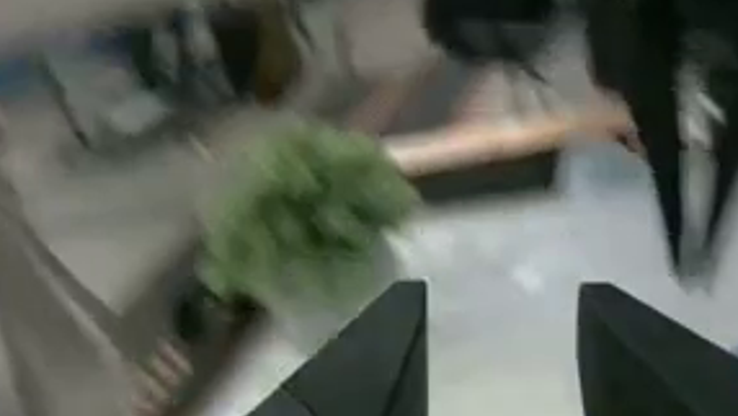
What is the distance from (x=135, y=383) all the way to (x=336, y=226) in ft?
0.580

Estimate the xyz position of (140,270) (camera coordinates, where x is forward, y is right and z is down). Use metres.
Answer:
(2.932, -0.772, 0.209)

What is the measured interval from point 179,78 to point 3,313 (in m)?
4.239

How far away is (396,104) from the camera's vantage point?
3.594 metres

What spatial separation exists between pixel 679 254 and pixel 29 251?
0.798 ft

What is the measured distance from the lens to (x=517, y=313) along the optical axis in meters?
0.533

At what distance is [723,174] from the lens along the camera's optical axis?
251 millimetres

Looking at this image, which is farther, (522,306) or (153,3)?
(522,306)

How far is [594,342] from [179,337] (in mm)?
574

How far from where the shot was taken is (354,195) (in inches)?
20.66

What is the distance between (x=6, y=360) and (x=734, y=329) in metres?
0.359

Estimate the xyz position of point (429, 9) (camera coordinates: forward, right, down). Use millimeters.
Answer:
(280, 21, -67)

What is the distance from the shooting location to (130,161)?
4.122 metres

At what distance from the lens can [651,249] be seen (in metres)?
0.545

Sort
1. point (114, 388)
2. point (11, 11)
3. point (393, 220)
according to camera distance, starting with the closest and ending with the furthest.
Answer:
1. point (11, 11)
2. point (114, 388)
3. point (393, 220)

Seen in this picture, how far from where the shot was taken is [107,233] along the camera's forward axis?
3340 mm

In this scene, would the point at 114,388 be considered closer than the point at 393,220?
Yes

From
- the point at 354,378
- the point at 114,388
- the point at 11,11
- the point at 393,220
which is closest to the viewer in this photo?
the point at 354,378

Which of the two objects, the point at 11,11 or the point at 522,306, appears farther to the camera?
the point at 522,306

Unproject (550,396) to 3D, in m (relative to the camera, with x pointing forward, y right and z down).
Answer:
(0.453, 0.100, 0.102)

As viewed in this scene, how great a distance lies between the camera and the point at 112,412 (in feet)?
1.183

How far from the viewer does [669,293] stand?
19.56 inches

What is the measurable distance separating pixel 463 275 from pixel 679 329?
51.5 centimetres
